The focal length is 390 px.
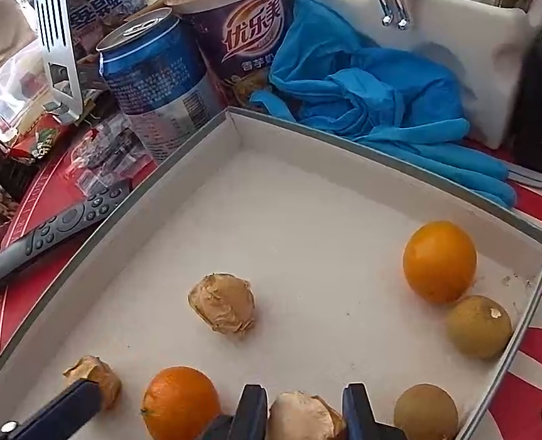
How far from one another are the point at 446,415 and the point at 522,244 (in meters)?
0.086

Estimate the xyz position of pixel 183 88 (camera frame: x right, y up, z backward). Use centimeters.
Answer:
(-5.5, 8.4, -23.1)

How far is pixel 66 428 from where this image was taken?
131mm

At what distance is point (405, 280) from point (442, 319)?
2.6 centimetres

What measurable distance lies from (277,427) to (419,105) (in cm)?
18.6

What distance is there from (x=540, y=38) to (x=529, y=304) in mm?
144

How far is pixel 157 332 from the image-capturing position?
19.3cm

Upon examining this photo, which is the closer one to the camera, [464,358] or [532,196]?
[464,358]

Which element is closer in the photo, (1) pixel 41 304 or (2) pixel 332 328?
(2) pixel 332 328

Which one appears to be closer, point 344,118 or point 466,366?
point 466,366

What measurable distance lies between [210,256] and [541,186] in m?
0.199

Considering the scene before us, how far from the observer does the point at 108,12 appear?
0.344 meters

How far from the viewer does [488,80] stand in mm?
181

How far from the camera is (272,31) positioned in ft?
0.770

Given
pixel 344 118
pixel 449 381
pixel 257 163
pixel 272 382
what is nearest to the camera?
pixel 449 381

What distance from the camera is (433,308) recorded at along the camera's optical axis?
0.161 metres

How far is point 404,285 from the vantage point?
6.80 inches

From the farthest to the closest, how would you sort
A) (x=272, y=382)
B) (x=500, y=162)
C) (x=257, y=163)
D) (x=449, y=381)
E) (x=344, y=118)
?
1. (x=257, y=163)
2. (x=344, y=118)
3. (x=500, y=162)
4. (x=272, y=382)
5. (x=449, y=381)

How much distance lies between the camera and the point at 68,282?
0.663 ft

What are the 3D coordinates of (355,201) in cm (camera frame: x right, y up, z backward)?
(4.7, 1.1, -21.2)

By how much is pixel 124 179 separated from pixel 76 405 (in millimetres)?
181

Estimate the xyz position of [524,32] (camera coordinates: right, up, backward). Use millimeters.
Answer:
(125, 106, -154)

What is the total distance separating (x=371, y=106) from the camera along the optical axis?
199 mm
